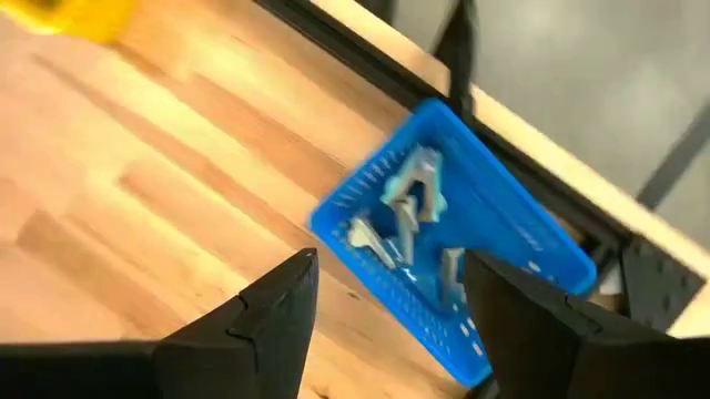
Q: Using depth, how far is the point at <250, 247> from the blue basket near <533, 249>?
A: The straight-line distance between the point at <250, 247> and the blue basket near <533, 249> is 21.7 cm.
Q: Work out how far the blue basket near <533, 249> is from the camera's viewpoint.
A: The distance from the camera to the blue basket near <533, 249> is 26.4 cm.
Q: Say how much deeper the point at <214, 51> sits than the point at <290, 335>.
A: The distance from the camera to the point at <214, 51> exceeds that to the point at <290, 335> by 20.3 cm.
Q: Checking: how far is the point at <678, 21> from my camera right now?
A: The camera sees the point at <678, 21> at a depth of 96.0 cm.
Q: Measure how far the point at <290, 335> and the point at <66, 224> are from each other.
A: The distance of the point at <290, 335> from the point at <66, 224> is about 31.4 cm.
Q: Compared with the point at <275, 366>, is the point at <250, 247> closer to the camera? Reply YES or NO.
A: NO
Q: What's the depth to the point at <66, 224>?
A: By my estimate, the point at <66, 224> is 29.2 cm from the camera.
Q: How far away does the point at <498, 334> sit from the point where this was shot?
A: The range from the camera to the point at <498, 334> is 8.4 cm.
